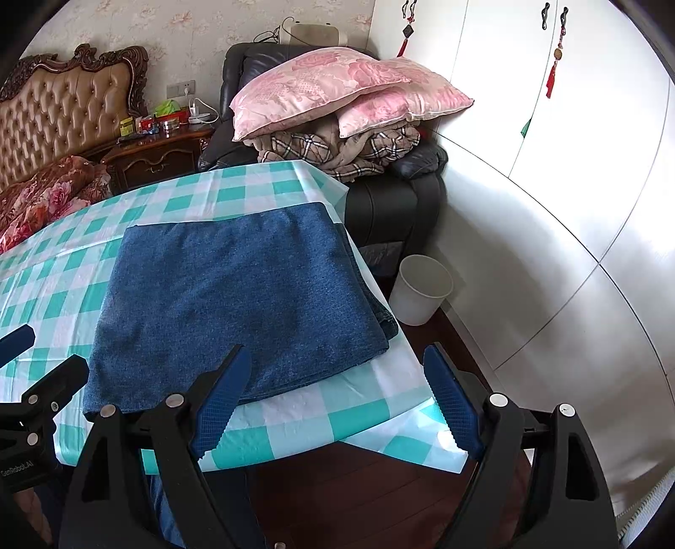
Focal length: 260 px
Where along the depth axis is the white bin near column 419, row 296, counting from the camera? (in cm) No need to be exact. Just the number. 95
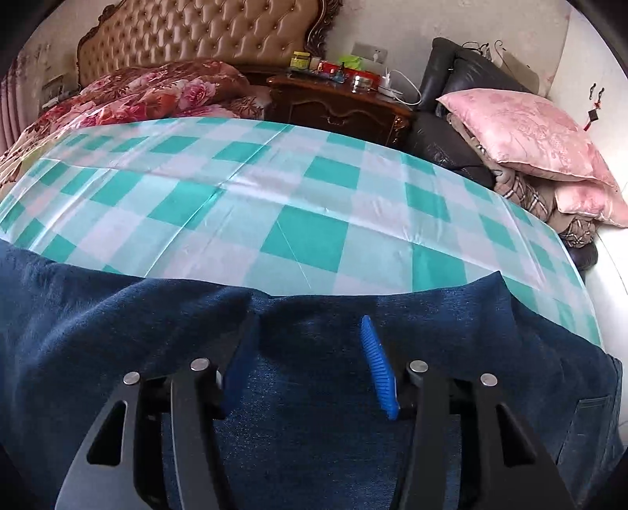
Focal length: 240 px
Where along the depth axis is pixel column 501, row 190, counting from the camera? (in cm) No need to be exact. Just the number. 48
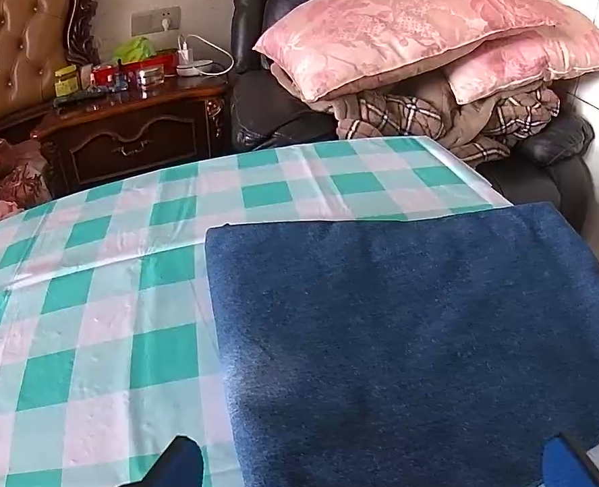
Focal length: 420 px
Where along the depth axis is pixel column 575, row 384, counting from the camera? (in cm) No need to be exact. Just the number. 22
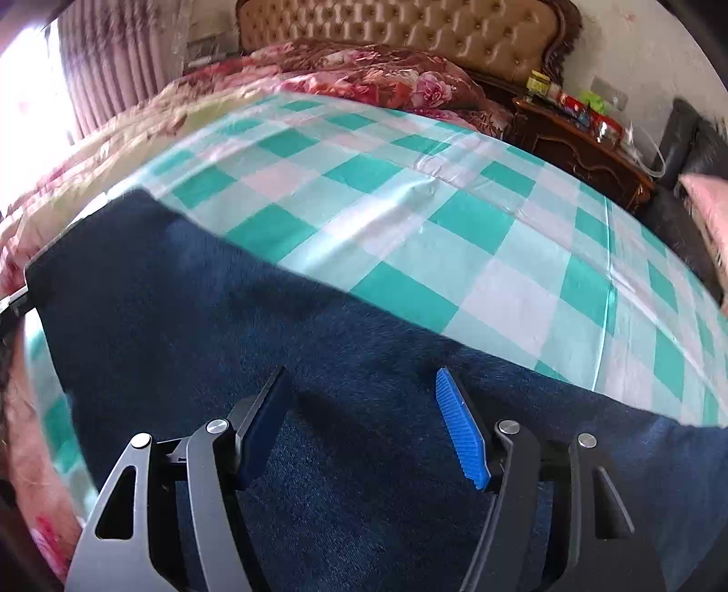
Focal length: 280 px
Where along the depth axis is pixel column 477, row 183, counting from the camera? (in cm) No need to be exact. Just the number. 25
